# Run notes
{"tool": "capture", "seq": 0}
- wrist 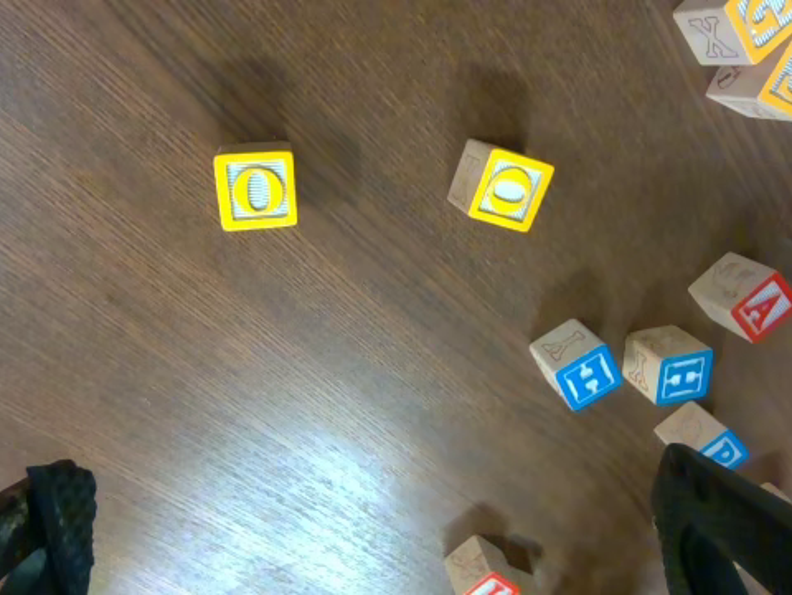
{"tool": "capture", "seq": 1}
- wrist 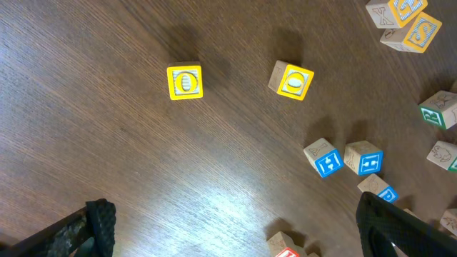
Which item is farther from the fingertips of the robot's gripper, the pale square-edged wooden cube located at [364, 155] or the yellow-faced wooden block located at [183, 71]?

the pale square-edged wooden cube

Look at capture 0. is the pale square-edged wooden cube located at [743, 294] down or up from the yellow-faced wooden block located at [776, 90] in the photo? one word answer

down

